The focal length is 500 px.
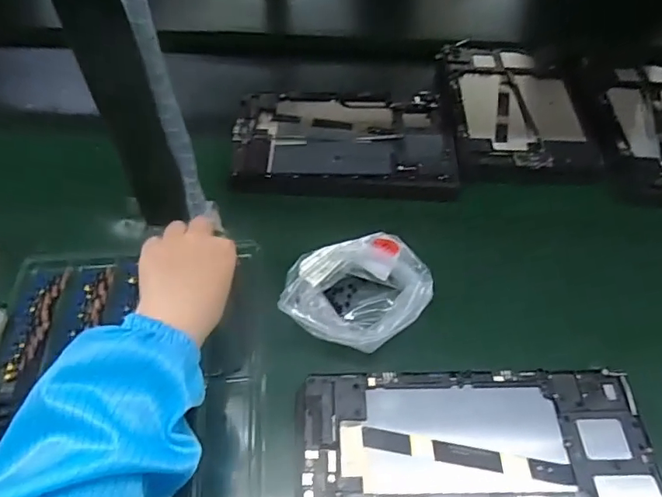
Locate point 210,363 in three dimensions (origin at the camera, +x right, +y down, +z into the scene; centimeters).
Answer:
(-10.0, 9.5, 41.6)

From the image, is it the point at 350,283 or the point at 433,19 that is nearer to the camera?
the point at 350,283

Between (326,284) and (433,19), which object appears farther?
(433,19)

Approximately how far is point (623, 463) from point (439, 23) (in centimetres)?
128.4

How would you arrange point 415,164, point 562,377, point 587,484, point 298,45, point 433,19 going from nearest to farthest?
point 587,484
point 562,377
point 415,164
point 298,45
point 433,19

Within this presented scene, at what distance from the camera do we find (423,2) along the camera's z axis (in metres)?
1.354

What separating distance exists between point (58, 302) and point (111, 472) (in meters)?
0.232

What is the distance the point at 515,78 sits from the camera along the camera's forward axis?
633 millimetres

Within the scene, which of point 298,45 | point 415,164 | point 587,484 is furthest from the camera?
point 298,45

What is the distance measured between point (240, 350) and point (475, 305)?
11.21 inches

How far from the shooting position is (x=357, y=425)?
1.171 ft

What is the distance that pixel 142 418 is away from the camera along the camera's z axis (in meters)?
0.303

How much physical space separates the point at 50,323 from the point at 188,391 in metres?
0.198

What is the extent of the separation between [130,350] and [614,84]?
0.637 m

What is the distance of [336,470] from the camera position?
0.337m

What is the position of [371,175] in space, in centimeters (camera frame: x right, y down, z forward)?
(4.2, -7.6, 52.7)

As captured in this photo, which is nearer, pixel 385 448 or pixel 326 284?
pixel 385 448

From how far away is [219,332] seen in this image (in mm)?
433

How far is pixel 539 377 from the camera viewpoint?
0.379 meters

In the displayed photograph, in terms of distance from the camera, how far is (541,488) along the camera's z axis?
13.02 inches

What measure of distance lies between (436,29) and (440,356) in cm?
110.4

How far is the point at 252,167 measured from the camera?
53.0cm

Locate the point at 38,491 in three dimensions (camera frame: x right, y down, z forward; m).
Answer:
(-0.145, 0.120, 0.248)
